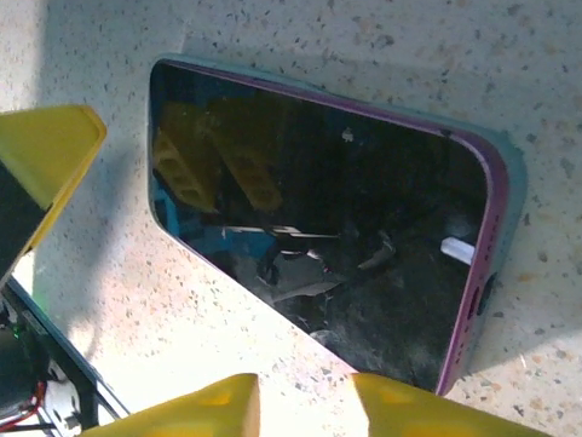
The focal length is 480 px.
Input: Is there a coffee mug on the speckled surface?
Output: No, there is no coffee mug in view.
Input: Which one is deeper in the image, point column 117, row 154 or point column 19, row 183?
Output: point column 117, row 154
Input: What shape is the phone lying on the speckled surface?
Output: It is a rectangle with rounded corners.
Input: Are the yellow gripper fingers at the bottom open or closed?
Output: They are open, with a gap between their tips.
